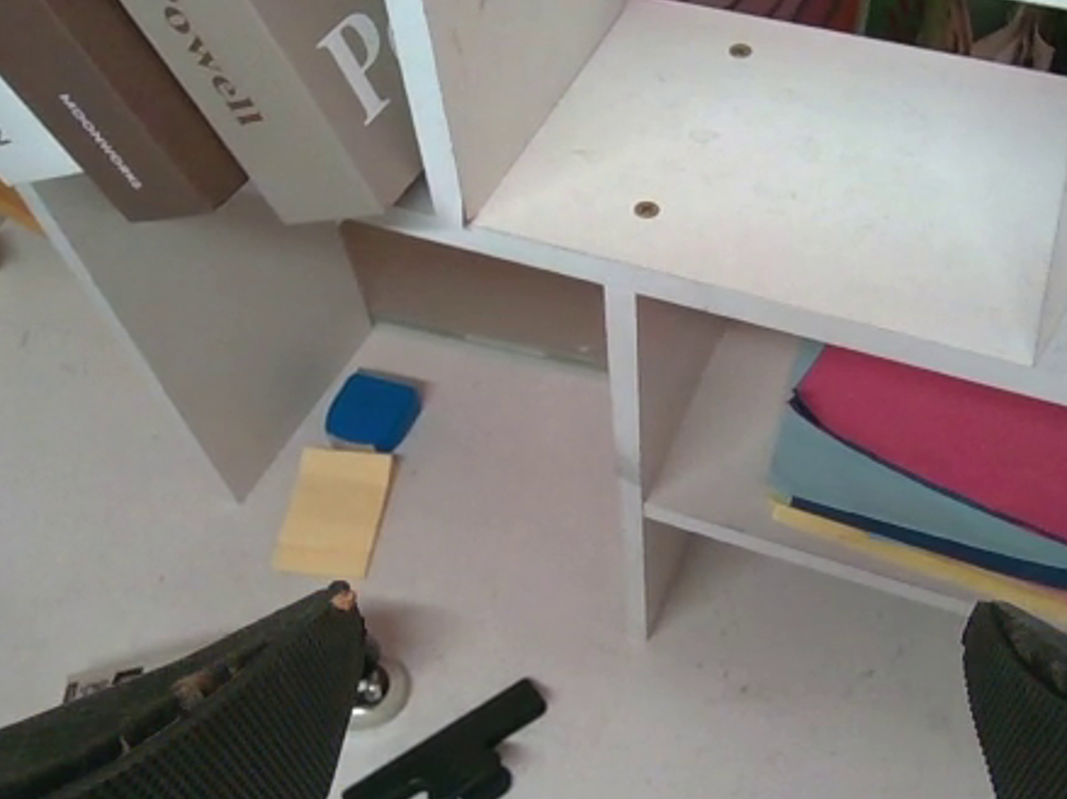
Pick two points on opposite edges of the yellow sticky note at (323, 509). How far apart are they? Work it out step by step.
Real span ≈ 5.0 cm
Endpoints: (292, 501), (376, 523)
Span in the image = √((376 - 292)² + (523 - 501)²) = 87 px
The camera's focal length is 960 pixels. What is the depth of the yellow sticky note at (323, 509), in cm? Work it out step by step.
Depth = focal length × real span / span in the image = 960 × 5.0 / 87 = 55.2 cm
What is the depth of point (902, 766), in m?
0.455
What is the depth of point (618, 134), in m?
0.322
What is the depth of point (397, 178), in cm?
27.9
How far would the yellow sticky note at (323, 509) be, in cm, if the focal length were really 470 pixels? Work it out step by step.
Depth = focal length × real span / span in the image = 470 × 5.0 / 87 = 27.0 cm
